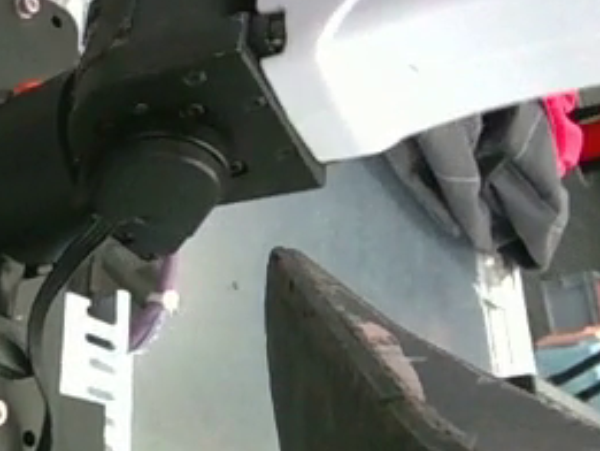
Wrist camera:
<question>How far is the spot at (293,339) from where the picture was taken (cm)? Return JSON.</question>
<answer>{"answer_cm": 12.9}</answer>
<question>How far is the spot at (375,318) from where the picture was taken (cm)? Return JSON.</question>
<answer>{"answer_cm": 11.6}</answer>
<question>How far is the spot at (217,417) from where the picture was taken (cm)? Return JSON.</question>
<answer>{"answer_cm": 46.1}</answer>
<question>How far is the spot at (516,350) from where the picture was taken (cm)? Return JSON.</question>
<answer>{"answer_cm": 79.0}</answer>
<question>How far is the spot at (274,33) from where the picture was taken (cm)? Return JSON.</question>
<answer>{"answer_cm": 26.2}</answer>
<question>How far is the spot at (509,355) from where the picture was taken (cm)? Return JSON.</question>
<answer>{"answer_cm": 77.4}</answer>
